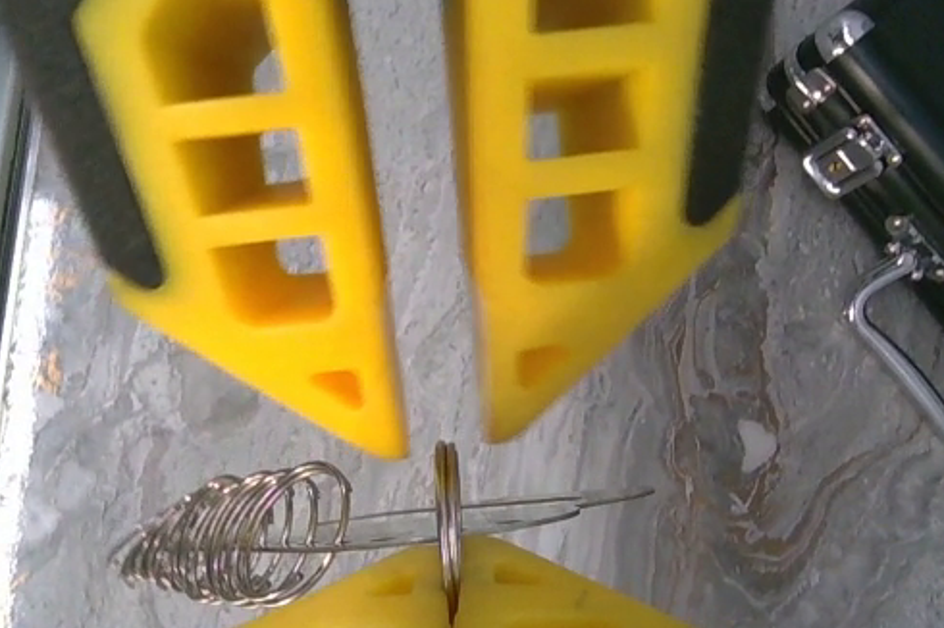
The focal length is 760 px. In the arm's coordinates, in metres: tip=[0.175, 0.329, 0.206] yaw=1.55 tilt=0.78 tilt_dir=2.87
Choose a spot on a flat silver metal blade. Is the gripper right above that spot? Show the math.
Flat silver metal blade: at (611, 499)
Going straight down, the gripper lands at: (325, 557)
Error right in the picture ≈ 0.111 m
Error up in the picture ≈ 0.019 m
Picture right, in the arm's axes = (cos(yaw), sin(yaw)) = (cos(1.55), sin(1.55)) = (0.021, 1.000)
Picture up, in the arm's axes = (-sin(yaw), cos(yaw)) = (-1.000, 0.021)
Move = error right × picture right + error up × picture up = 0.111 × (0.021, 1.000) + 0.019 × (-1.000, 0.021) = (-0.017, 0.111) m
Goal = tip + move = (0.175, 0.329) + (-0.017, 0.111) = (0.158, 0.440) m
Distance to move = √((-0.017)² + 0.111²) = 0.112 m
Lined up (within 0.02 m)? 0.112 ≥ 0.02, so no
